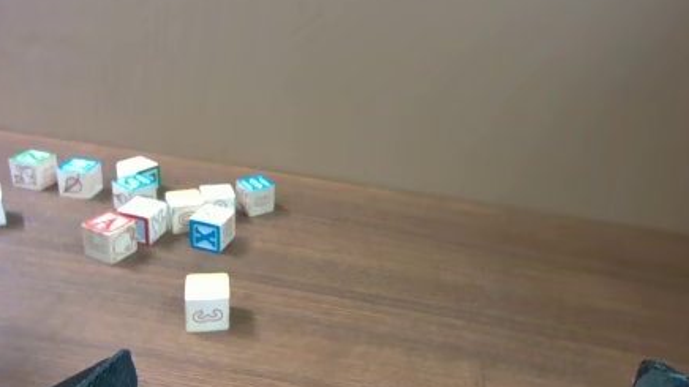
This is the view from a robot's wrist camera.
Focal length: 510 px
Pulling the tree cube at (109, 229) to centre it in the picture: is the trailing edge its left or right side?
A. left
B. right
A.

If the baseball cube at (144, 210) were dragged vertically to the bottom of the photo, would the bottom-right quarter contain it?
A. no
B. yes
A.

Which way should the gripper move sideways to bump into the tree cube at (109, 229), left or right, from the camera's view?
A. left
B. right
A.

